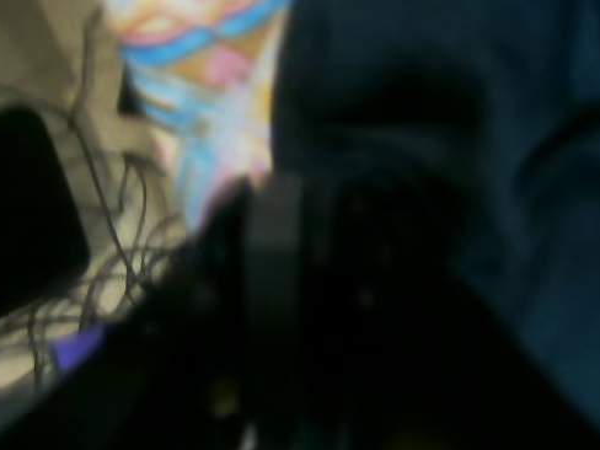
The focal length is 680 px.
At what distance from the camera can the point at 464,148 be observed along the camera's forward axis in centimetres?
13.6

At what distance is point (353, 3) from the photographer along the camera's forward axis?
152mm

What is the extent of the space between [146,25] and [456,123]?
82 millimetres

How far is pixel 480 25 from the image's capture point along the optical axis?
5.83 inches

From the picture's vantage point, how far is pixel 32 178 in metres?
1.008

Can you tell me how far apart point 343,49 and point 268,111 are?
0.077ft

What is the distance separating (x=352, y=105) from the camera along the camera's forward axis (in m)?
0.147

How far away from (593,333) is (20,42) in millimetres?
1108

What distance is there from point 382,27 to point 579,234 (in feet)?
0.201

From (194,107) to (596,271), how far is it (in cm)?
10.1

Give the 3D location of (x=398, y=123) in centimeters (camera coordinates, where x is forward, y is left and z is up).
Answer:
(14.2, -2.1, 2.1)

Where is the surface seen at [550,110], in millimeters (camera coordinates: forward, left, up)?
(142, -52, 24)

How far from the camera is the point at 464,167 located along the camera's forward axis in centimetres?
13.6

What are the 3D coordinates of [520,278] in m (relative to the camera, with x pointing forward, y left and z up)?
(0.137, -0.045, -0.011)

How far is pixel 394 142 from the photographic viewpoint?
0.140m

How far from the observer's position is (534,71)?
14.5 centimetres

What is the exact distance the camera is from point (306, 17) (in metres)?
0.155
